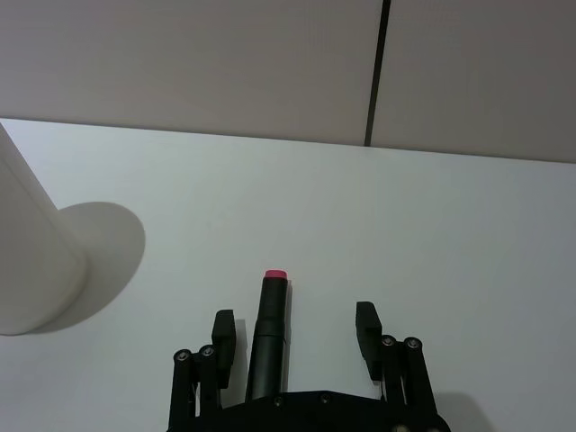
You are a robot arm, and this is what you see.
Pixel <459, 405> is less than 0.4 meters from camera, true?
yes

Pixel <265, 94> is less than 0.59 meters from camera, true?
yes

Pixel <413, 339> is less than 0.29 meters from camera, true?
yes

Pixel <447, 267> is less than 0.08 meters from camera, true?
no

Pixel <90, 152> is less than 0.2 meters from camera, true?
no

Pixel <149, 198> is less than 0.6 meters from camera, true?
yes

